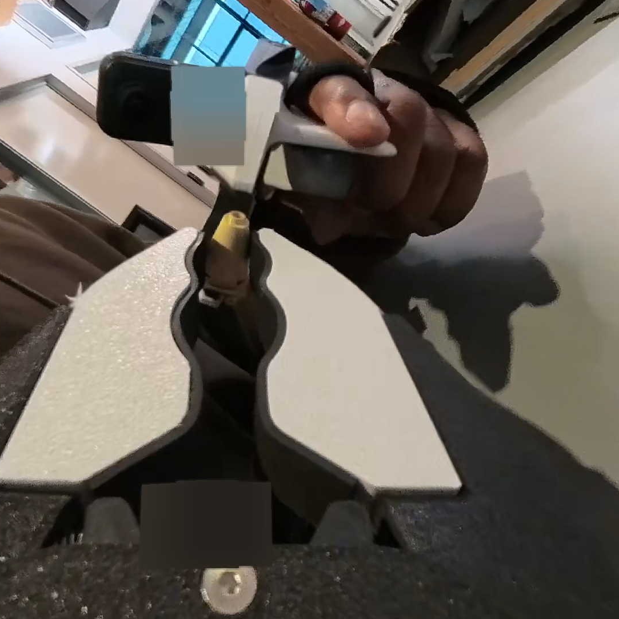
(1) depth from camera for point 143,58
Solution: approx. 22.2 cm
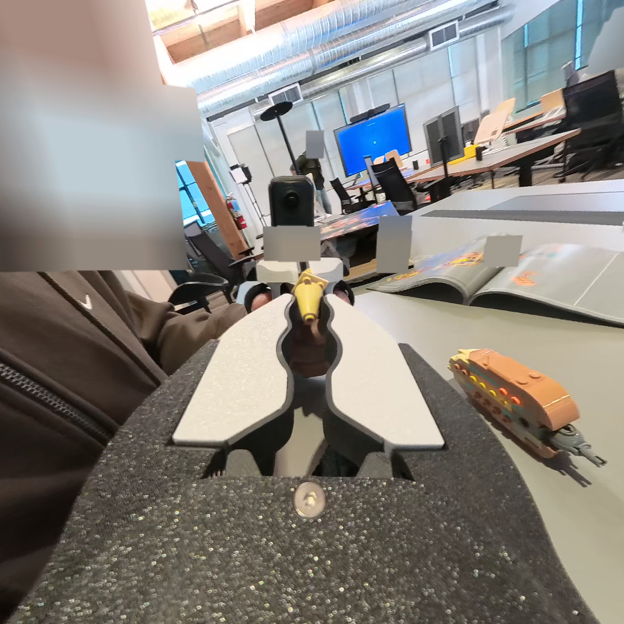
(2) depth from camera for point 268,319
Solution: approx. 10.6 cm
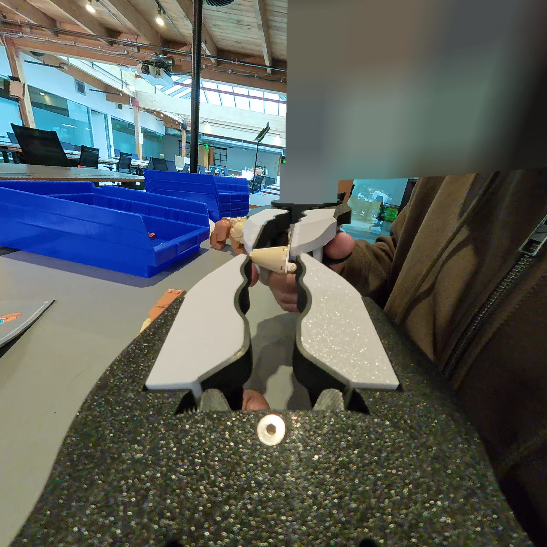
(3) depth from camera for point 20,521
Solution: approx. 11.6 cm
